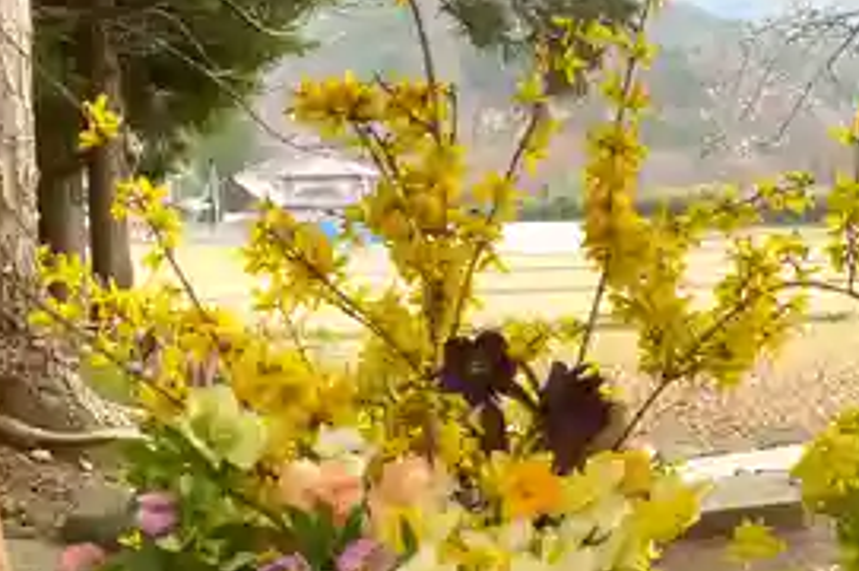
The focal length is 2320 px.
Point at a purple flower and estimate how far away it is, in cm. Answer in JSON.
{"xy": [572, 413], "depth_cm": 163.3}
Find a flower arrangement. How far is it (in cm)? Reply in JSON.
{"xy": [426, 436], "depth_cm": 168.0}
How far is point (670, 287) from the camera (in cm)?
169.9
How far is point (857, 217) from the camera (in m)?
1.651
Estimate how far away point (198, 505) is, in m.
1.617
